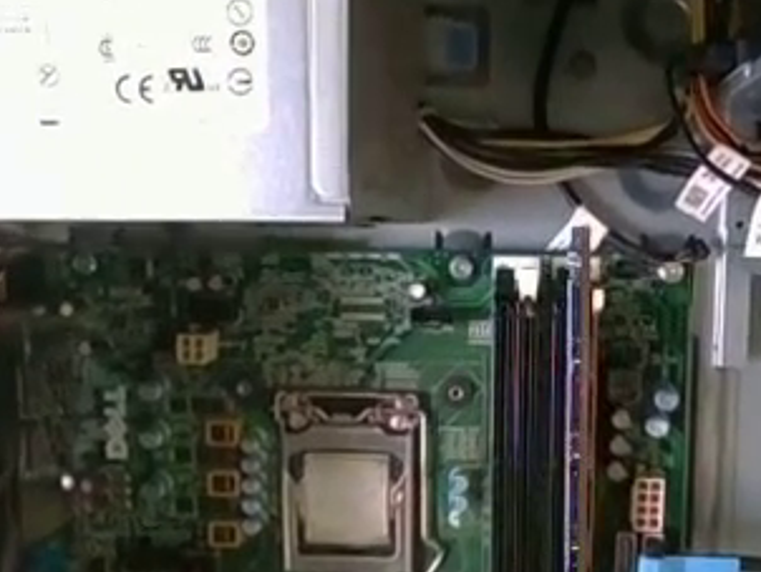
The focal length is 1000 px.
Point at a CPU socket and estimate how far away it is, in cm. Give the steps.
Pixel: (349, 447)
Opposite edges: (282, 489), (420, 486)
Size in pixels = √((420 − 282)² + (489 − 486)²) = 138 px
True size ≈ 4.9 cm
Distance from the camera = focal length × true size ÷ size in pixels = 1000 × 4.9 ÷ 138 = 35.5 cm
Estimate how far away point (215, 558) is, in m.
0.359
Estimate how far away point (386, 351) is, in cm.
34.8
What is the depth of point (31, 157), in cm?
20.1
